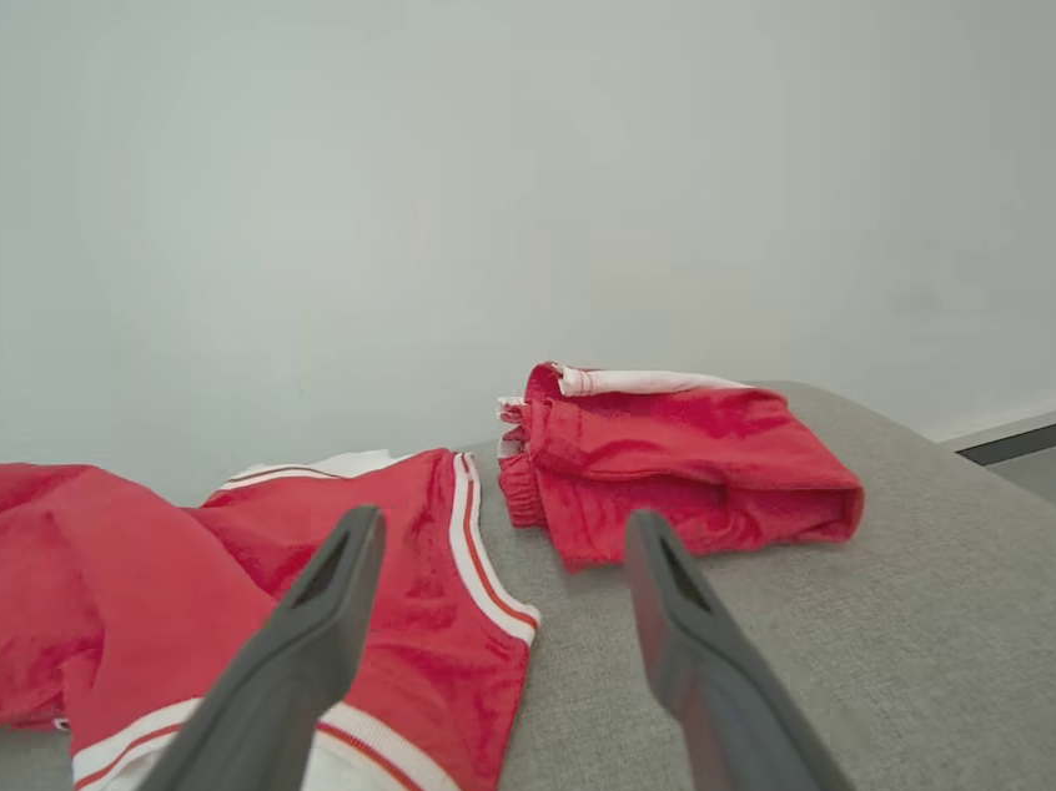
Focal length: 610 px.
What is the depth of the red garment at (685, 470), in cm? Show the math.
Physical size ≈ 15.9 cm
Edge pixels: (501, 464), (854, 476)
Apparent size = √((854 − 501)² + (476 − 464)²) = 353 px
Distance from the camera = focal length × physical size ÷ apparent size = 610 × 15.9 ÷ 353 = 27.5 cm
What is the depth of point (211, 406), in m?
0.648
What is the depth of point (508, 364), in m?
0.675
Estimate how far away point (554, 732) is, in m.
0.214
